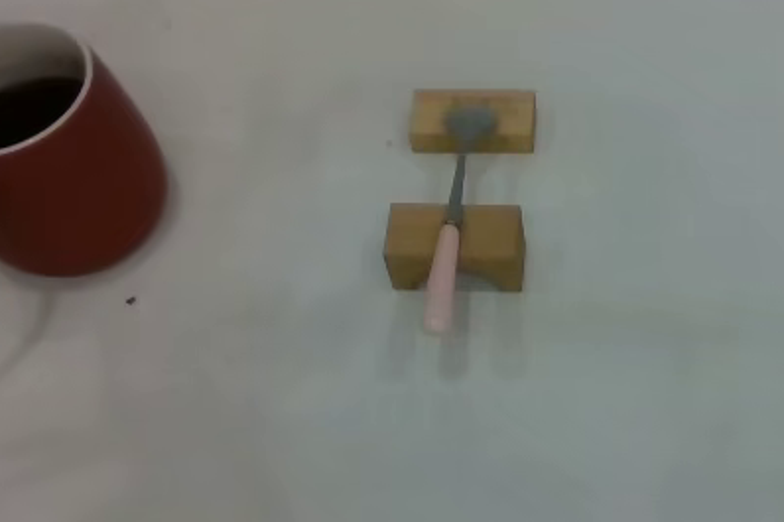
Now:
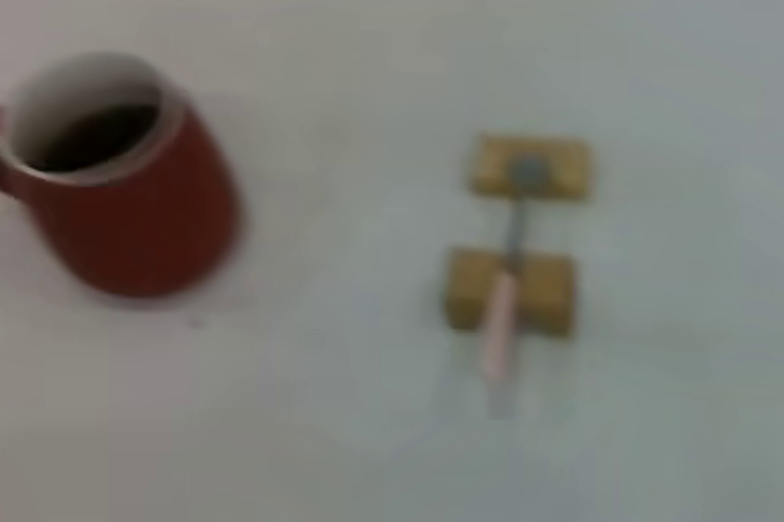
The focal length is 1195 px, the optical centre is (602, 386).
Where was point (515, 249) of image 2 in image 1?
[459, 203]
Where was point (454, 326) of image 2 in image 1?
[397, 286]
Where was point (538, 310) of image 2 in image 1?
[487, 263]
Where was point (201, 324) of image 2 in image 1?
[133, 300]
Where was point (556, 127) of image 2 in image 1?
[495, 78]
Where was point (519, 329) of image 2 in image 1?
[466, 284]
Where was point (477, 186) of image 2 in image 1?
[416, 143]
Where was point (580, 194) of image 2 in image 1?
[525, 144]
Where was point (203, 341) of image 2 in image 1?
[136, 318]
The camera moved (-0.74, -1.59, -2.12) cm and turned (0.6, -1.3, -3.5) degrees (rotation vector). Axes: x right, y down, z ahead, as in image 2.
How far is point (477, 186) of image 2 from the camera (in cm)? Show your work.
Match in image 1: (416, 143)
Lens distortion: small
Corrected for the turn = (416, 143) rotated by (-0.6, 1.3, 3.5) degrees = (459, 147)
Shift in y = 147 - 186 = -39 px
Pixels from centre = 147 - 386 = -239 px
Depth = (focal length × move down - pixels from centre × move ahead) / shift = (1195 × (-1.59) - (-239) × (-2.12)) / (-39) = (-1900.05 - 506.68) / (-39) = -2406.73 / (-39) = 61.7 cm
